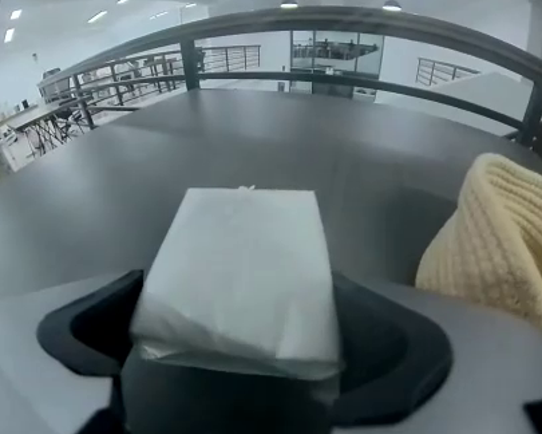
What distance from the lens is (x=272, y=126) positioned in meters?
0.389

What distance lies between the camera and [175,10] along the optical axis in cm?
359.4

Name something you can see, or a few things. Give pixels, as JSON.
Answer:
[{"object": "white packet", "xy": [236, 275]}, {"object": "pale yellow woven basket", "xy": [534, 259]}]

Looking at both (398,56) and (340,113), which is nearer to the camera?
(340,113)

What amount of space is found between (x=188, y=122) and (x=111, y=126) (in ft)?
0.835

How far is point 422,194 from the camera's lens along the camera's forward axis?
23.4 centimetres

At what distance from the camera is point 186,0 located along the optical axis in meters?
2.828

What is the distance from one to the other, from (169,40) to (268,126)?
830 millimetres

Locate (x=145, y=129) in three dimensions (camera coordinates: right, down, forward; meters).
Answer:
(-0.300, -0.205, 0.394)

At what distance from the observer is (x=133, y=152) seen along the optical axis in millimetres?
309

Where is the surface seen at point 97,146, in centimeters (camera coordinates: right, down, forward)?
(-38.9, -14.6, 33.3)

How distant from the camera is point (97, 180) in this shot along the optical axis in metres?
0.241

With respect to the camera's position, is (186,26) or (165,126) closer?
(165,126)

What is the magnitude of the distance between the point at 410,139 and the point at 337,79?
456 millimetres

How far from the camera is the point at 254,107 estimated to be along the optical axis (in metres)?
0.496

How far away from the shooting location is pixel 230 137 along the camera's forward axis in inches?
13.83

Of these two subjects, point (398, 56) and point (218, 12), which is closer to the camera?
point (218, 12)

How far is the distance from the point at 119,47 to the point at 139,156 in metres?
1.175
